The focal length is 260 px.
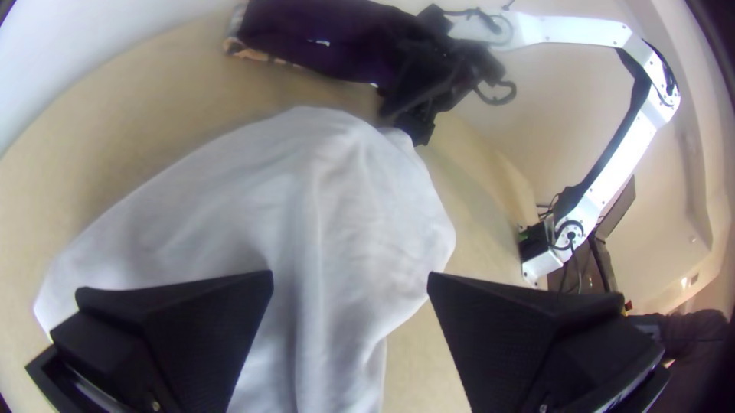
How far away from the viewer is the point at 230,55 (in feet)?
0.92

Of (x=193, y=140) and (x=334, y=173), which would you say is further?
(x=193, y=140)

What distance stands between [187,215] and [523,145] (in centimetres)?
138.9

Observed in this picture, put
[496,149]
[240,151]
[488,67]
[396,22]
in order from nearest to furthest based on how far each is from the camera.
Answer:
[240,151]
[488,67]
[396,22]
[496,149]

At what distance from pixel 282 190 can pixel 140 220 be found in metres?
0.11

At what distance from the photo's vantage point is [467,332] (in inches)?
2.94

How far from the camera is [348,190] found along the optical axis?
0.577 feet

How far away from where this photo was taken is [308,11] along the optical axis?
0.27 meters

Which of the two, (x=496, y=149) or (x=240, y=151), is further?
(x=496, y=149)

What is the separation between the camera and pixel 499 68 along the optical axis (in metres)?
0.25

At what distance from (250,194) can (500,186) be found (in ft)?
1.46

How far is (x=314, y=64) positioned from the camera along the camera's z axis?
0.31m

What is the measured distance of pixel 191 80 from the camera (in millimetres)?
232

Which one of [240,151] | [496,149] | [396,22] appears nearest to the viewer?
[240,151]

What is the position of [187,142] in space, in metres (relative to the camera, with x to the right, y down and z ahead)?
(-0.144, -0.062, 0.199)

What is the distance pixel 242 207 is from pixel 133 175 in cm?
11.2

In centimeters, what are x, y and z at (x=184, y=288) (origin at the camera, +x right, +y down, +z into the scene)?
(-4.5, 2.1, 6.0)

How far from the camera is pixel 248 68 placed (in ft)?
0.92

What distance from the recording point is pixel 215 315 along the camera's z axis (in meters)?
0.07

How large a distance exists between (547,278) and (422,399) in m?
0.37

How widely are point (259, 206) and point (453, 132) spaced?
0.40 meters

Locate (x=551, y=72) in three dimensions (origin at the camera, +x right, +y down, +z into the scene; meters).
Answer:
(0.854, -0.589, 0.748)

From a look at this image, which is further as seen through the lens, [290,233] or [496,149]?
[496,149]
